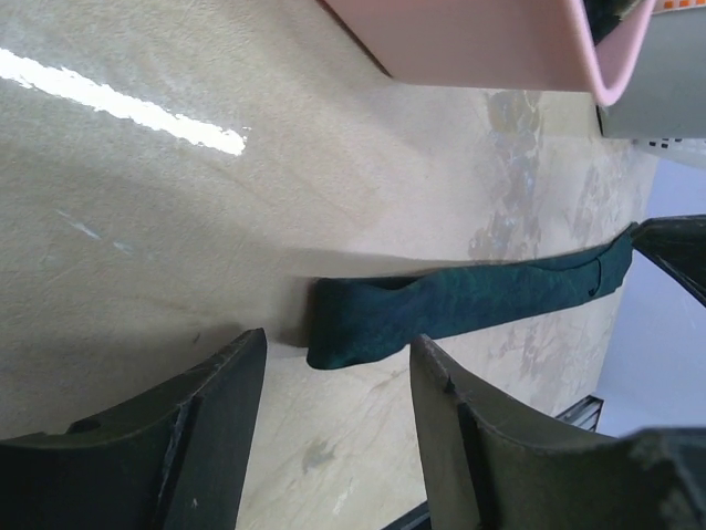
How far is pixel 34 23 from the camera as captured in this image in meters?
0.095

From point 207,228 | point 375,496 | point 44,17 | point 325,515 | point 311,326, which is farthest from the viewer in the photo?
point 375,496

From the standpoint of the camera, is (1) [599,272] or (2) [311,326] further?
(1) [599,272]

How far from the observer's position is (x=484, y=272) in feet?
0.894

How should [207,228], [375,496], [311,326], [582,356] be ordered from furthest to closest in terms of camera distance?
[582,356] > [375,496] > [311,326] > [207,228]

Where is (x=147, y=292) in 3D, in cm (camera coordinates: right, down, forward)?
(-6.0, 0.8, 12.6)

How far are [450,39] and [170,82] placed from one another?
8.5cm

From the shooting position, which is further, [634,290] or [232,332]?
[634,290]

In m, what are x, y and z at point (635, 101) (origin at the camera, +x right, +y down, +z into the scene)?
(0.250, -0.145, 0.374)

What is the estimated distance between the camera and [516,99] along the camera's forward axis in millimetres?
273

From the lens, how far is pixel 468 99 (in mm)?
232

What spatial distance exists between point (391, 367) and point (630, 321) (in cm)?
70.8

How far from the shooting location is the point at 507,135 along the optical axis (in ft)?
0.902

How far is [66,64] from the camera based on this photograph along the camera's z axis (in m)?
0.101

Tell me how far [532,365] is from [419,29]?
1.233 feet

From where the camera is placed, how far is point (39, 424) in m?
0.113

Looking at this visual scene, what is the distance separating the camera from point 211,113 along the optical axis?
129 millimetres

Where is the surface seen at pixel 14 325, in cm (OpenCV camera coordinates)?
(-8.2, 1.5, 10.4)

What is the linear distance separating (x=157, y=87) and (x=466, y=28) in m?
0.089

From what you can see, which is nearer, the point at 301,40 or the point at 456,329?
the point at 301,40

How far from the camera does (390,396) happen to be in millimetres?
238

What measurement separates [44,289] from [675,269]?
0.826 ft

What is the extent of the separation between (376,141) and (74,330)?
5.13 inches
